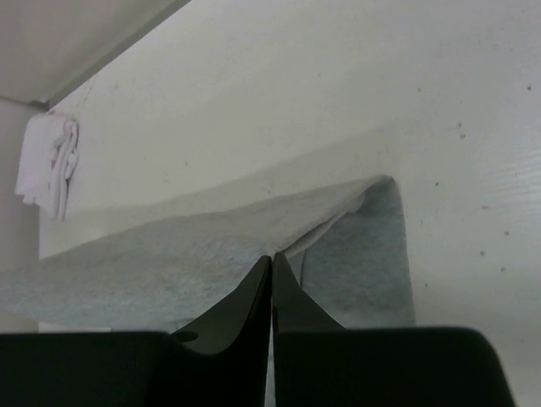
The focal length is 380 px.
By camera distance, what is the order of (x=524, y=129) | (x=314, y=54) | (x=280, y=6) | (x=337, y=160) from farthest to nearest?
(x=280, y=6), (x=314, y=54), (x=337, y=160), (x=524, y=129)

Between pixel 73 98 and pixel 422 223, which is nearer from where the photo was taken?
pixel 422 223

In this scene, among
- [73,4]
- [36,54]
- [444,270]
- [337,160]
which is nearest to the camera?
[444,270]

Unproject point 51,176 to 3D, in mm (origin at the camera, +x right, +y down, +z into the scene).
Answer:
(-379, -47, 668)

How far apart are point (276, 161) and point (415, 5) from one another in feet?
0.55

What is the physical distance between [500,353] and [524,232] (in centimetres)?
7.7

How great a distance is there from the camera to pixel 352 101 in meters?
0.31

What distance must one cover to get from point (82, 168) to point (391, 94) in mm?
529

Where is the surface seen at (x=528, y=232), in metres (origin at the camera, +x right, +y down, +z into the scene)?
(0.157, 0.018, 0.222)

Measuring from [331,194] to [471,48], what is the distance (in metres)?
0.14

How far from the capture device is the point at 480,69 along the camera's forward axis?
0.810ft

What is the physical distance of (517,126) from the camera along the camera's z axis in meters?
0.23

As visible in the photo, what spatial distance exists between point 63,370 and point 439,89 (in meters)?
0.29

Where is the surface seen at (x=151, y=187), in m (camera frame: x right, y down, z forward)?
(-0.152, -0.020, 0.493)

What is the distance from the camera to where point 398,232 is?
0.28 m

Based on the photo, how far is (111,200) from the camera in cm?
55.9

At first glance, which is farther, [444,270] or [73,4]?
[73,4]

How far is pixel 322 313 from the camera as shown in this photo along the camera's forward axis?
0.09 meters

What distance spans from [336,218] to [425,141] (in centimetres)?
8.5

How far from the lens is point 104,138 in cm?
58.8

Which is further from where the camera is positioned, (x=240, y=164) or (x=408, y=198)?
(x=240, y=164)

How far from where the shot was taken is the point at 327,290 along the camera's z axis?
30.9cm

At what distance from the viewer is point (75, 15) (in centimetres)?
53.6
